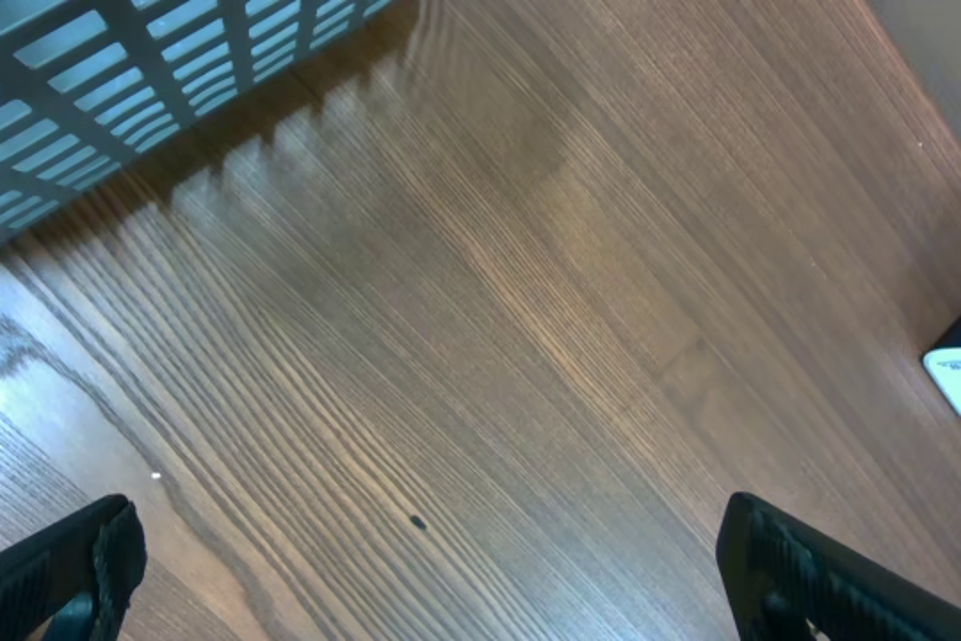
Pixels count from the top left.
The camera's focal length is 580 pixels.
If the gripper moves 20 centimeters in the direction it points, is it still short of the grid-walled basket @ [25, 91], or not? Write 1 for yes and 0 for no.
0
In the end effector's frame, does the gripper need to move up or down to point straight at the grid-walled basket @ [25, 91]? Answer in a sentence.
In the end effector's frame, the vertical direction toward the grid-walled basket @ [25, 91] is up.
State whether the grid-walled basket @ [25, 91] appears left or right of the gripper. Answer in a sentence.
Horizontally, the grid-walled basket @ [25, 91] is offset from the gripper to the left.
